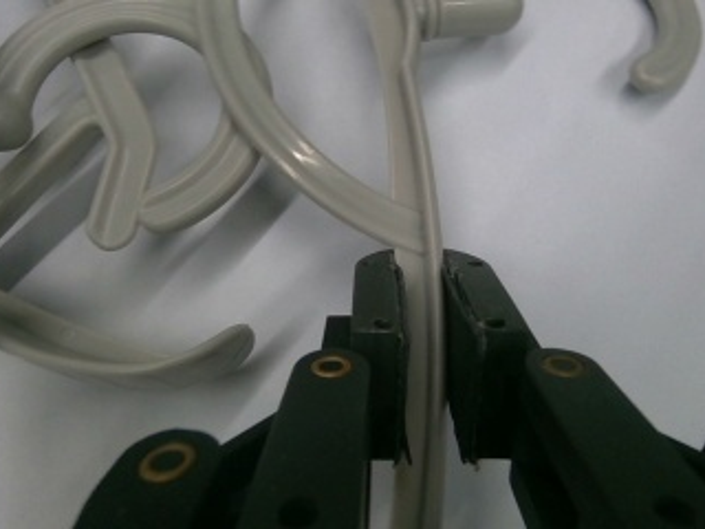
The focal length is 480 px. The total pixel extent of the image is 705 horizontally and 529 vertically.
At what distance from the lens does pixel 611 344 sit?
107mm

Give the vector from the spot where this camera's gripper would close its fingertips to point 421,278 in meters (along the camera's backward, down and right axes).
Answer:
(0.022, -0.005, 0.000)

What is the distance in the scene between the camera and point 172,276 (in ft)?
0.379

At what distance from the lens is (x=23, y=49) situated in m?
0.108

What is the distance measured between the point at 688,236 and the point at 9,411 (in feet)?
0.535

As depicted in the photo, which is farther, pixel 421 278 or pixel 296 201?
pixel 296 201

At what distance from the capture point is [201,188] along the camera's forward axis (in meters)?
0.104

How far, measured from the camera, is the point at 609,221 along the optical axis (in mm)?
116

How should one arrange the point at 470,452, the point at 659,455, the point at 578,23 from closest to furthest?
the point at 659,455
the point at 470,452
the point at 578,23

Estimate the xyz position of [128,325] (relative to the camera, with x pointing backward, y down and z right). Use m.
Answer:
(-0.112, 0.014, -0.052)

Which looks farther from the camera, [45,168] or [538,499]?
[45,168]

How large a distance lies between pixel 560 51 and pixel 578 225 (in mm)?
53

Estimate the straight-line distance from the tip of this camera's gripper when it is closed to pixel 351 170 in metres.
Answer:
0.035

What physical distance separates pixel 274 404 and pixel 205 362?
0.016 metres

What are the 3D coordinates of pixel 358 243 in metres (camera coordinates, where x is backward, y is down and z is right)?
(-0.103, -0.004, 0.001)

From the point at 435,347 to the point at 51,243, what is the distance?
0.315 feet

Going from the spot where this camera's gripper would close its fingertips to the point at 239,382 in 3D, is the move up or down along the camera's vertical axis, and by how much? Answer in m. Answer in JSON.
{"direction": "down", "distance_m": 0.019}

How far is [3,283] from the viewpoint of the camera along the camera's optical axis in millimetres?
116

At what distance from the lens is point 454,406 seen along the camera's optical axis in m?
0.085

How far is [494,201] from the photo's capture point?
11.9cm

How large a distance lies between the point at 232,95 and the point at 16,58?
0.059m

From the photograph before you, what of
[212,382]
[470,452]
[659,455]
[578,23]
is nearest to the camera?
[659,455]

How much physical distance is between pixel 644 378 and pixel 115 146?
0.128m

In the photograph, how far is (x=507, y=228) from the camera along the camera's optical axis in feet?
0.382

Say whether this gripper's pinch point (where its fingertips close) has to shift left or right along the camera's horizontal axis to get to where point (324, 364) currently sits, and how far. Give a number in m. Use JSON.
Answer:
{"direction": "left", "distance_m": 0.018}

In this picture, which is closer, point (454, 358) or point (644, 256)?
point (454, 358)

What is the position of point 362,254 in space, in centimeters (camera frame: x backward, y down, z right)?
(-9.7, -0.2, 0.2)
